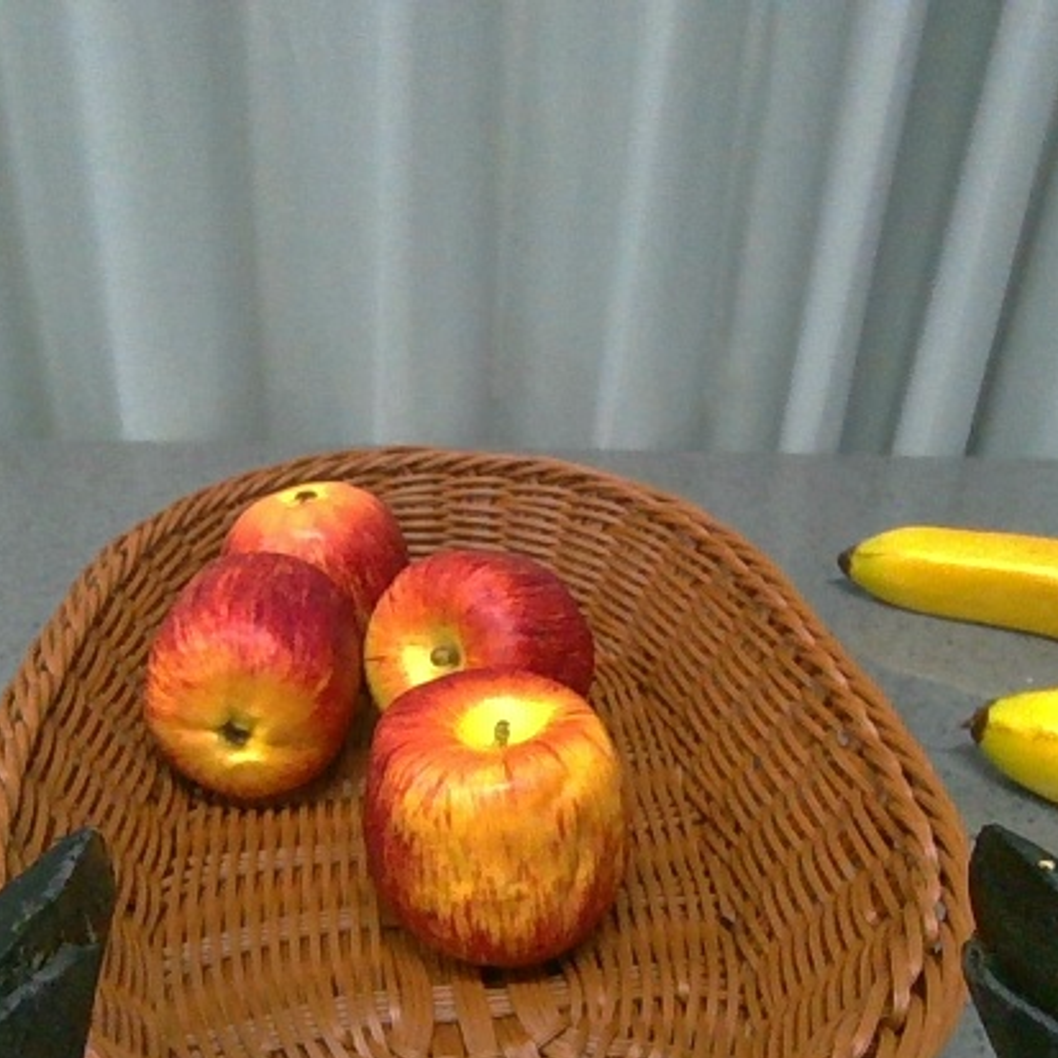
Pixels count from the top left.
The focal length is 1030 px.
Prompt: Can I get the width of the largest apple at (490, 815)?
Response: Best guess: 6.4 cm.

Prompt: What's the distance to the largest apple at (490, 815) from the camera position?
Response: Estimated at 23.8 cm.

